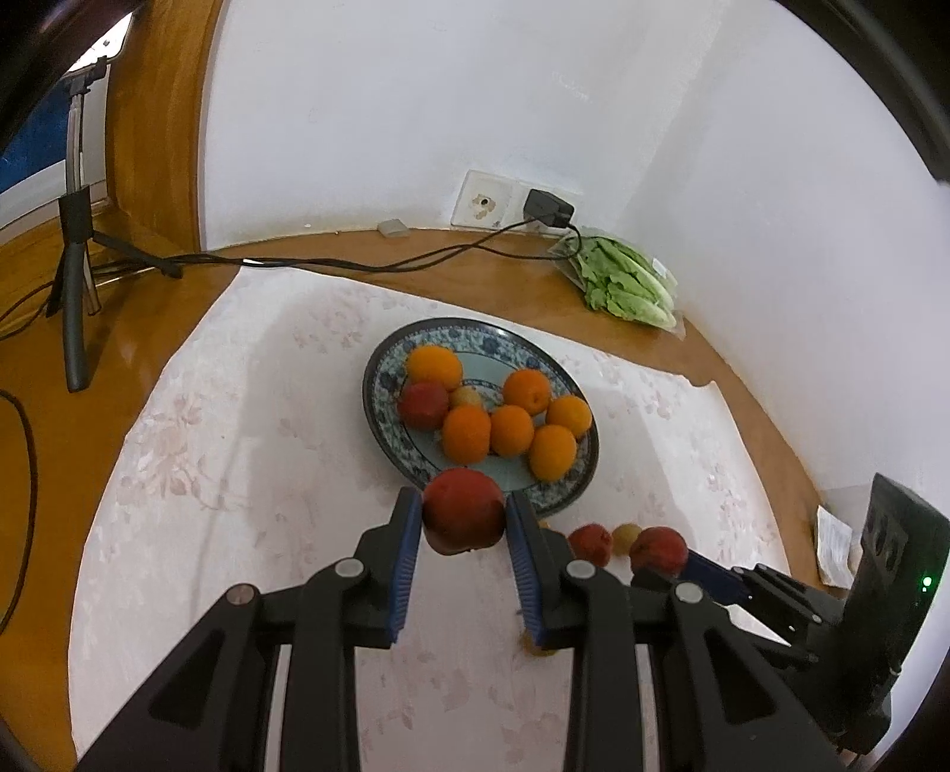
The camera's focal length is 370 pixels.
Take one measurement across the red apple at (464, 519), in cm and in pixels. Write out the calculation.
Real span ≈ 3.0 cm
Edge pixels: (461, 468), (466, 552)
Span in the image = √((466 − 461)² + (552 − 468)²) = 84 px
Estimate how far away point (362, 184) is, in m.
0.36
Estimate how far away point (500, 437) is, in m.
0.23
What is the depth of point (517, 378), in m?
0.26
